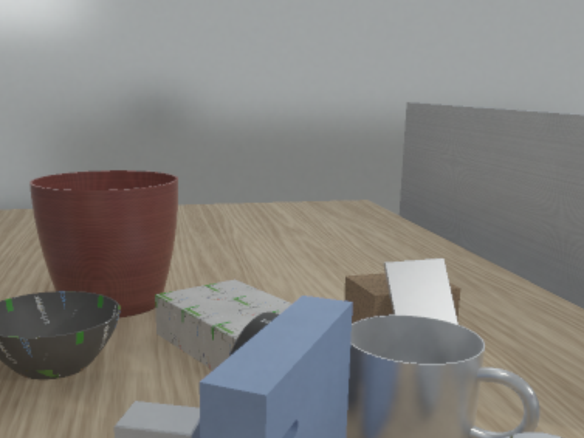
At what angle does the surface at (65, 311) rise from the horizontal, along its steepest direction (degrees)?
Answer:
62 degrees.
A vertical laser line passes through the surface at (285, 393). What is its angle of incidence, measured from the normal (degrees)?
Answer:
90 degrees.
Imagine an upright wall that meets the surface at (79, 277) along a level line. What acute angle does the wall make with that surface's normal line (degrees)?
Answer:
78 degrees.
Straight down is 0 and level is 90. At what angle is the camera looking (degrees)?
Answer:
79 degrees.
